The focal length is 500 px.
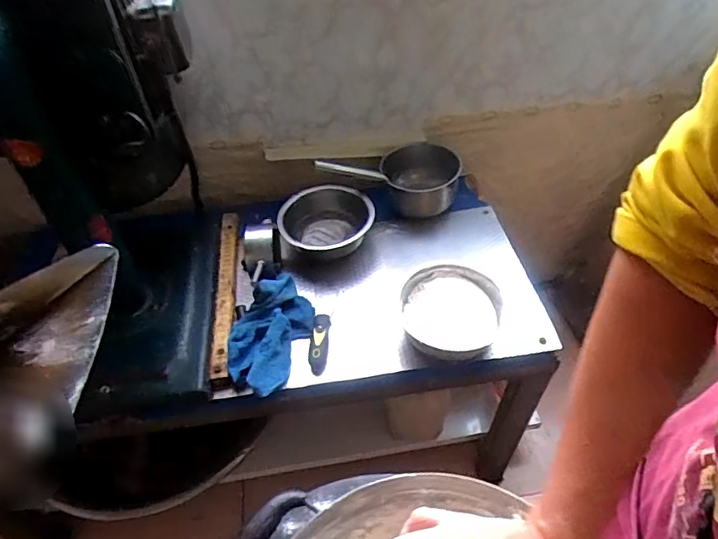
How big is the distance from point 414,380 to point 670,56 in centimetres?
89.4

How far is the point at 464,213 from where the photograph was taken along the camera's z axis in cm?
103.2

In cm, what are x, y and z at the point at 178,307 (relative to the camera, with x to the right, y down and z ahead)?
(-30.0, 6.3, 83.6)

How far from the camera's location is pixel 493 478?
1156 mm

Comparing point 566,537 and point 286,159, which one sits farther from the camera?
point 286,159

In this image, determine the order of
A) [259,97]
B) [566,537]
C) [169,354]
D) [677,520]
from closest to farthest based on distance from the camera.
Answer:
[566,537], [677,520], [169,354], [259,97]

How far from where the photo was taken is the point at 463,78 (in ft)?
3.359

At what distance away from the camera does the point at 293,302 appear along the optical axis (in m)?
0.850

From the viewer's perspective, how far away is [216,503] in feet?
3.744

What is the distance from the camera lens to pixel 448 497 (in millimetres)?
420

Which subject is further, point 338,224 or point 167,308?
point 338,224

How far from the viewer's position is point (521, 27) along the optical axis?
98.1 centimetres

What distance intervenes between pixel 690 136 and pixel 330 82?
0.834 metres

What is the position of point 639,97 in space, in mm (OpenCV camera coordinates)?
(628, -383, 1121)

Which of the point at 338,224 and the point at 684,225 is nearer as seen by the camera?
the point at 684,225

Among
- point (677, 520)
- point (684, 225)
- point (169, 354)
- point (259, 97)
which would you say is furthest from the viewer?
point (259, 97)

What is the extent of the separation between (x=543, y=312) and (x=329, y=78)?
604 mm

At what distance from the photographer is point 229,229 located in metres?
1.002

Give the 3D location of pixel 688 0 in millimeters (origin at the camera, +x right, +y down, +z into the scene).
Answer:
(630, -514, 959)

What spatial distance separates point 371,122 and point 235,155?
0.972 ft

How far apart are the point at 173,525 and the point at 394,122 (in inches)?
39.74

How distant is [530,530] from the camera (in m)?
0.338

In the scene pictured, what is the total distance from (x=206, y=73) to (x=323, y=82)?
0.219 m
